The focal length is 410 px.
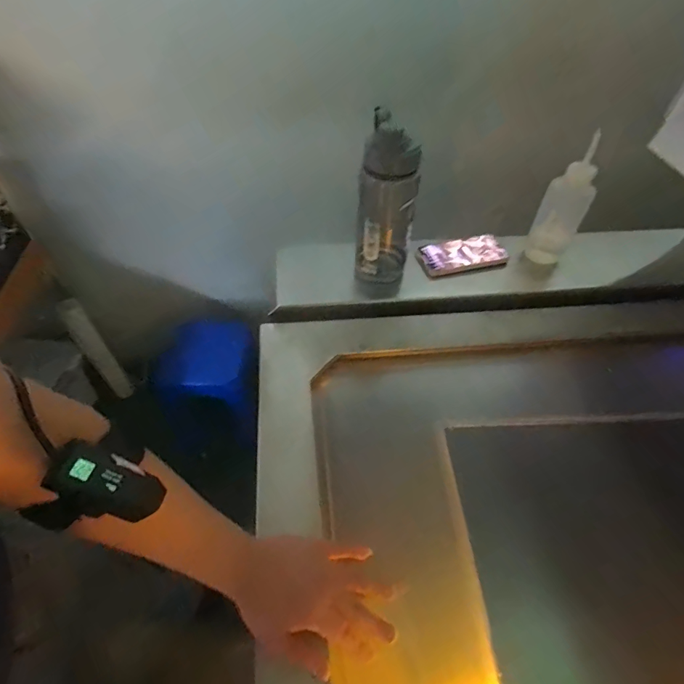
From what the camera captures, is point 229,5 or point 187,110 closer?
point 229,5

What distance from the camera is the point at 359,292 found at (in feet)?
2.502

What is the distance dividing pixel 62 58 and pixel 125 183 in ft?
1.297

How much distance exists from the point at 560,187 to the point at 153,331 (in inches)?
60.49

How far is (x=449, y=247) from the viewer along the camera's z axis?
77.0cm

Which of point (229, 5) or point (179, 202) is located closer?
point (229, 5)

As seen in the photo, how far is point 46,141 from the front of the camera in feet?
3.788

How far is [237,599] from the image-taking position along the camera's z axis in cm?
38.2

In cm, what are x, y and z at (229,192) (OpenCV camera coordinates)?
(-42.3, -55.8, 152.0)

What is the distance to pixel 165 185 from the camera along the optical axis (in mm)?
1422

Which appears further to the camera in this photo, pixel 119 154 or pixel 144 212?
pixel 144 212

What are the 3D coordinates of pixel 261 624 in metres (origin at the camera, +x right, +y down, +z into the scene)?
(-0.076, 0.265, 0.382)

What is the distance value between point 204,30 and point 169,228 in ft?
2.099

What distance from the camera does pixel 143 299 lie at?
64.01 inches

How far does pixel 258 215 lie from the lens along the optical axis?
1.621 meters

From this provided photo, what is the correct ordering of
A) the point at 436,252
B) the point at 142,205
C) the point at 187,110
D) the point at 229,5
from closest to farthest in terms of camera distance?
the point at 436,252 → the point at 229,5 → the point at 187,110 → the point at 142,205

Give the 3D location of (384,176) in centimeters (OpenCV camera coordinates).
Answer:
(6.1, -23.8, 58.4)

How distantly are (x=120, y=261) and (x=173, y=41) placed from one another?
0.765 metres

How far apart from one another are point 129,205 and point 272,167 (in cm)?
52.5

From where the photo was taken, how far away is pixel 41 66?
1000mm

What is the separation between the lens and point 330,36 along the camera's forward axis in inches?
55.30

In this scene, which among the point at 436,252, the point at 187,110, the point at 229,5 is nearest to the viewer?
the point at 436,252

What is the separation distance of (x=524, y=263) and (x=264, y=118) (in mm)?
1067
